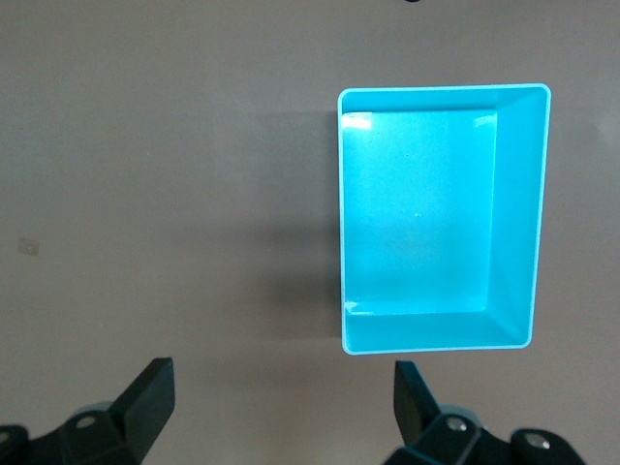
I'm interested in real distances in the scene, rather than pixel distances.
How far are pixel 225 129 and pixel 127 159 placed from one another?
0.145 metres

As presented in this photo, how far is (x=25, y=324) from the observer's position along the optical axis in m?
0.564

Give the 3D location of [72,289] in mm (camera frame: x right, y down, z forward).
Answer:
(-359, 82, 556)

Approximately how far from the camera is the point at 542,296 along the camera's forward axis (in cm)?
56.2

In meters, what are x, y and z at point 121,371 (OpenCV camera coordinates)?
(-0.297, 0.214, 0.578)

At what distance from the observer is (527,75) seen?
51.0cm

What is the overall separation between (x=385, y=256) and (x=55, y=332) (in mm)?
513

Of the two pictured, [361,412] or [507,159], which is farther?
[361,412]

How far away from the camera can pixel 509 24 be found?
0.499 m

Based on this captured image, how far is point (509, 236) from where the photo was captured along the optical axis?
19.75 inches

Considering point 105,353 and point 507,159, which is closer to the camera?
point 507,159

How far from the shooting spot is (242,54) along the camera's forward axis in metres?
0.503

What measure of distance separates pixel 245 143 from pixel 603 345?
24.52 inches

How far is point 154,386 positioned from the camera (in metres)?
0.131

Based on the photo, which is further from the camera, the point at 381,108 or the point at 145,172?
the point at 145,172

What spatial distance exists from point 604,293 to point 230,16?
2.209ft

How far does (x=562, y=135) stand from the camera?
523mm

